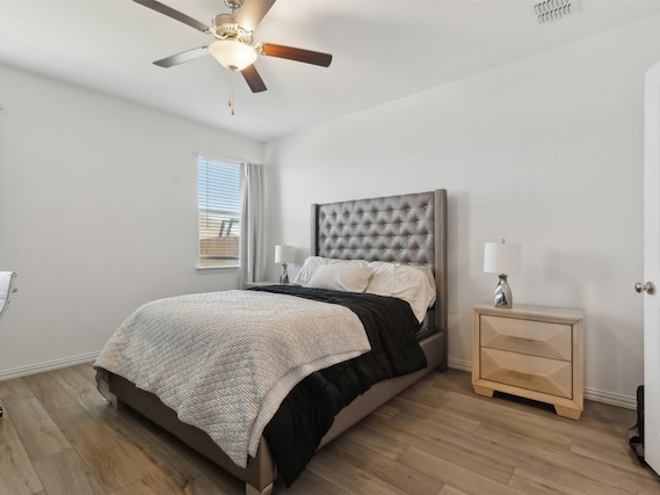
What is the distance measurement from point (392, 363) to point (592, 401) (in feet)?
5.21

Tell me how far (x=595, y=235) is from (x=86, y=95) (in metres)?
4.77

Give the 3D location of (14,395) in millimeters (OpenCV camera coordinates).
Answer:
(-2456, 1155, 2556)

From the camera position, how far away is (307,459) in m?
1.58

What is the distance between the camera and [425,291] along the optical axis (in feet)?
9.90

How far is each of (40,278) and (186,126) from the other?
2303mm

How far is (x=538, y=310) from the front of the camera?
2558mm

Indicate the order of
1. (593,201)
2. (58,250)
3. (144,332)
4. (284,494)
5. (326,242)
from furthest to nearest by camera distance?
1. (326,242)
2. (58,250)
3. (593,201)
4. (144,332)
5. (284,494)

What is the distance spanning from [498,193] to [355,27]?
1.82 meters

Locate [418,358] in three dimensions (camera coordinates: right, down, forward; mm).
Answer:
(684, 868, 2644)

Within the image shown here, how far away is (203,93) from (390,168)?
2132mm

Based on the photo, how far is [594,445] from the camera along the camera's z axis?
2.00 meters

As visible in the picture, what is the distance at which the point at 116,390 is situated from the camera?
7.65ft

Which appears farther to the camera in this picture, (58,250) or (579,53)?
(58,250)

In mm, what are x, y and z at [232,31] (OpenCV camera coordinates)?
(-584, -1288, 1997)

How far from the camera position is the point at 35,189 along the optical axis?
3.06 metres

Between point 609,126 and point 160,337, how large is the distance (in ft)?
11.4

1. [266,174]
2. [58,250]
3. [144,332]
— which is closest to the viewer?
[144,332]

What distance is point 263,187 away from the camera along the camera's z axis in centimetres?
506

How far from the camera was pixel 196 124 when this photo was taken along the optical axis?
430 cm

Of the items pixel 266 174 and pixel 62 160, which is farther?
pixel 266 174

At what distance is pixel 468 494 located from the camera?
5.19 feet
